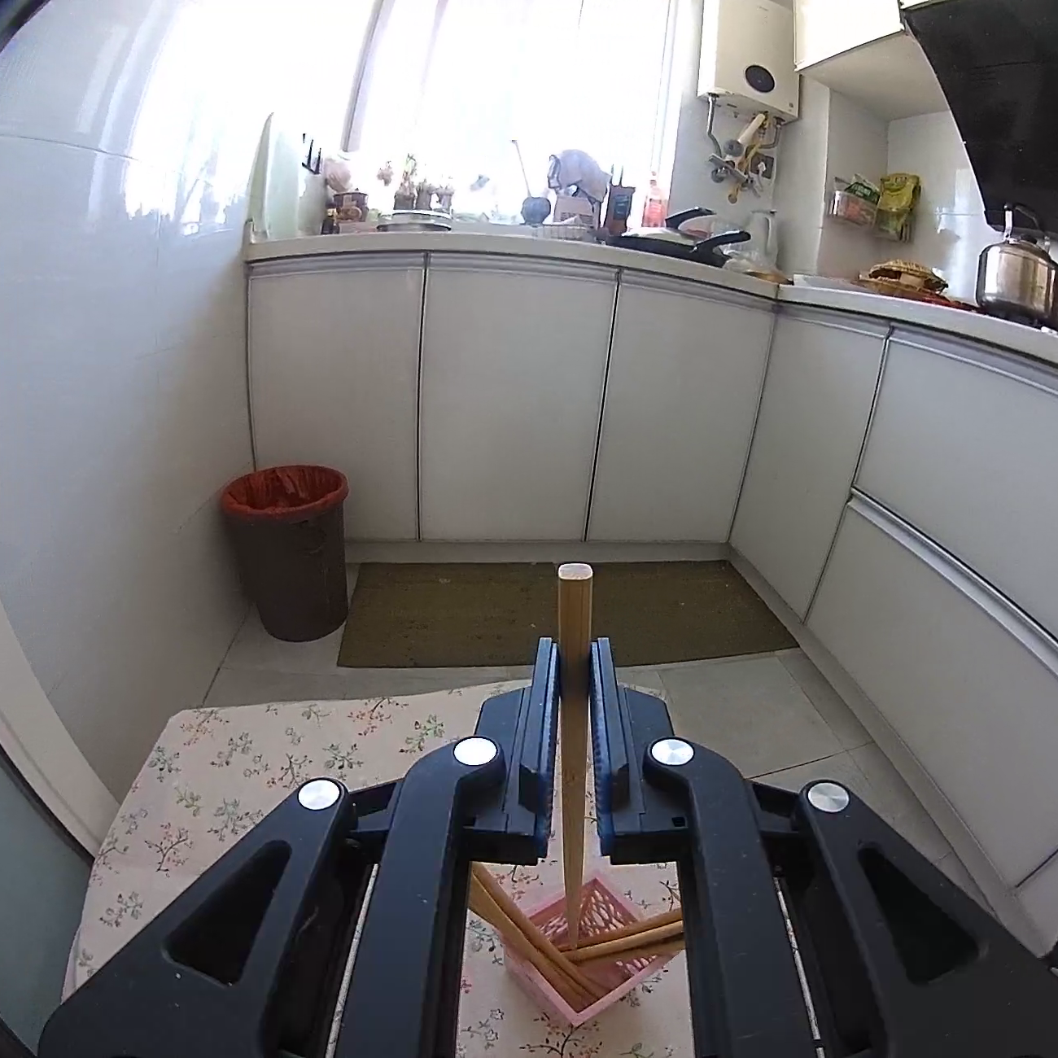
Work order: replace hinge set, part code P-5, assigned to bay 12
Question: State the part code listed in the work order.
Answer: The part code listed is P-5.

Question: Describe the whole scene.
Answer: This is a bright kitchen with pale cabinets along two sides, a window above the counter and a kettle on the right. A dark bin with a red liner stands by the left wall next to a brownish-green floor mat. In front, a black gripper works above a table covered with a floral cloth, where a small pink basket holds some wooden sticks.

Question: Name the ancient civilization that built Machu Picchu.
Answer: Machu Picchu was built by the Inca civilization.

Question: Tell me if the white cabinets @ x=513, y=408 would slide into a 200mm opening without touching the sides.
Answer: No

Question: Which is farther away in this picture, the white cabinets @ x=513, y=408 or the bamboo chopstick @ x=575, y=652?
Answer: The white cabinets

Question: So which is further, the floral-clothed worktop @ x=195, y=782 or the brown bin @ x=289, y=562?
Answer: The brown bin

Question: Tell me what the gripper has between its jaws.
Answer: The gripper is holding a wooden chopstick upright.

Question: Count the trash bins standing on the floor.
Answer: One bin

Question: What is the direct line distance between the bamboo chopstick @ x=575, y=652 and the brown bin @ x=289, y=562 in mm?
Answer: 848mm

